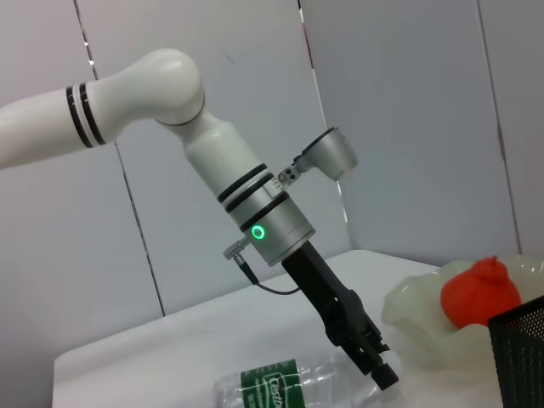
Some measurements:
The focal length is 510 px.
### How much distance separates the camera from the point at (431,109)? (Unit: cm) Reply in plain English.
The point at (431,109) lies at roughly 79.3 cm from the camera.

### What's the as-the-crow-flies distance from the point at (91,125) to the point at (54,46)? (Unit: cm) Reply in plain English.
distance from the point at (91,125) to the point at (54,46) is roughly 44.9 cm

### Tell me the distance between the camera and the point at (372,155). (Unit: cm) Reply in plain English.
The camera sees the point at (372,155) at a depth of 95.5 cm.

### Tell me the distance between the camera and the point at (244,317). (Unit: cm) Reply in plain English.
The camera sees the point at (244,317) at a depth of 83.0 cm.

### How far away from the viewer does the point at (54,46) sit? (Unit: cm) Reply in plain English.
The range from the camera to the point at (54,46) is 83.6 cm.

### Which is nearer in depth, the point at (1,24) or the point at (91,125)? Reply in plain English.
Between the point at (1,24) and the point at (91,125), the lens is nearest to the point at (91,125).

### So is the point at (95,364) further from the camera than 40 cm, would you say?
Yep.

